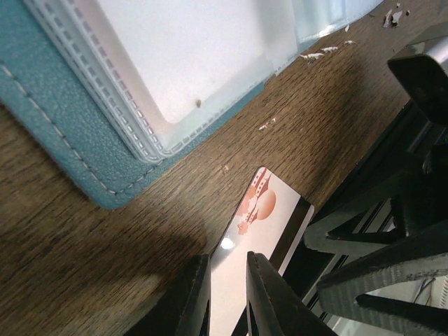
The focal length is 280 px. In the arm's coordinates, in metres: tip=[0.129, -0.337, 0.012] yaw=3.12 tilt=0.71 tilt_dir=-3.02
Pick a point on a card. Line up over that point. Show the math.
Card: at (271, 218)
Spot straight below the gripper: (215, 259)
Offset right in the picture ≈ 0.031 m
Offset up in the picture ≈ 0.006 m
Picture right, in the arm's axes = (cos(yaw), sin(yaw)) = (cos(3.12), sin(3.12)) = (-1.000, 0.022)
Picture up, in the arm's axes = (-sin(yaw), cos(yaw)) = (-0.022, -1.000)
Move = offset right × picture right + offset up × picture up = 0.031 × (-1.000, 0.022) + 0.006 × (-0.022, -1.000) = (-0.031, -0.005) m
Goal = tip + move = (0.129, -0.337) + (-0.031, -0.005) = (0.098, -0.342) m
Length of the move = √((-0.031)² + (-0.005)²) = 0.031 m
Already lined up (within 0.02 m)? 0.031 ≥ 0.02, so no
